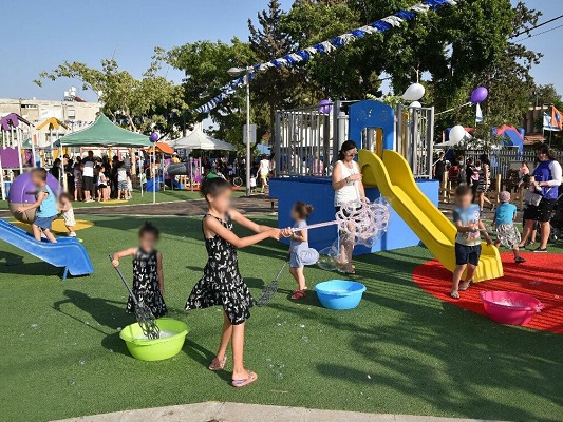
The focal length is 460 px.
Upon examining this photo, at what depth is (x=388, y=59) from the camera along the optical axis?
1027 inches

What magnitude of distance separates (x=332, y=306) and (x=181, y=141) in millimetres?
23022

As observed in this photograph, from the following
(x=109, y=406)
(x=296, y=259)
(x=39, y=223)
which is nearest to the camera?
(x=109, y=406)

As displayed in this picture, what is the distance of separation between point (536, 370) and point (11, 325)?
18.6ft

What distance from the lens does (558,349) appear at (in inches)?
179

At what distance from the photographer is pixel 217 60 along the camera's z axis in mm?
39992

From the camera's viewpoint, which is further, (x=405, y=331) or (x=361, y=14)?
(x=361, y=14)

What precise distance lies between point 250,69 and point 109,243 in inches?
343

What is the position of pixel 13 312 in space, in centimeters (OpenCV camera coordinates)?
(-341, 130, 591)

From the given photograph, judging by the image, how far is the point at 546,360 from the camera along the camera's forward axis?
171 inches

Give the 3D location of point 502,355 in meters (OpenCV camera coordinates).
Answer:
(2.18, 1.42, 4.46)

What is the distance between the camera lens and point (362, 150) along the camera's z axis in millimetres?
8365

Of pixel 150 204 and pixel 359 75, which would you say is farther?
pixel 359 75

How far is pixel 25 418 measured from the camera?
11.6ft

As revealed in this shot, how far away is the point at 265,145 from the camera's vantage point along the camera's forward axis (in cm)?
5071

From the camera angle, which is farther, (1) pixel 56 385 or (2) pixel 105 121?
(2) pixel 105 121

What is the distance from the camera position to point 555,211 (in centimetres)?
990

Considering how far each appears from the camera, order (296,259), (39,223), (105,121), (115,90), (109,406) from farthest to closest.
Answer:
(115,90) > (105,121) > (39,223) > (296,259) > (109,406)

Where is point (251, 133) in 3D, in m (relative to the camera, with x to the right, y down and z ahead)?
(-1.38, -3.63, 21.48)

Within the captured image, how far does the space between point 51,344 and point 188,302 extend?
1.88m

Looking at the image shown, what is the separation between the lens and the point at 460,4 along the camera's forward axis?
2347 cm

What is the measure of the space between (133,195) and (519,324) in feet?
61.0

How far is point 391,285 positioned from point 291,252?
1706 mm
